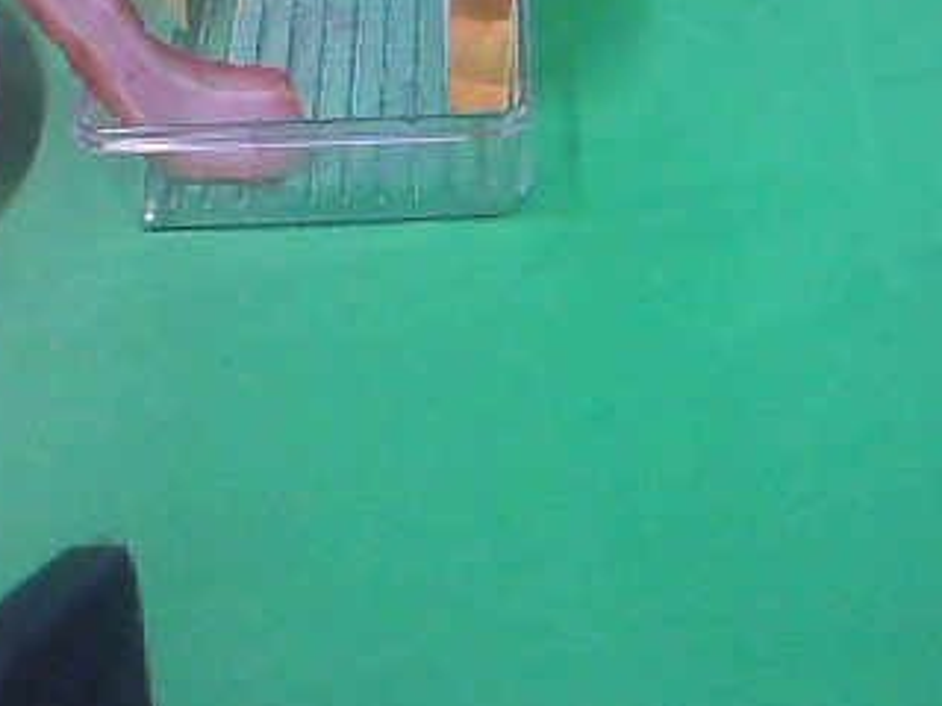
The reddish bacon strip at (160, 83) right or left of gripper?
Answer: left
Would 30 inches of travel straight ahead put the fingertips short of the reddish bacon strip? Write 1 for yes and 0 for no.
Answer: 0
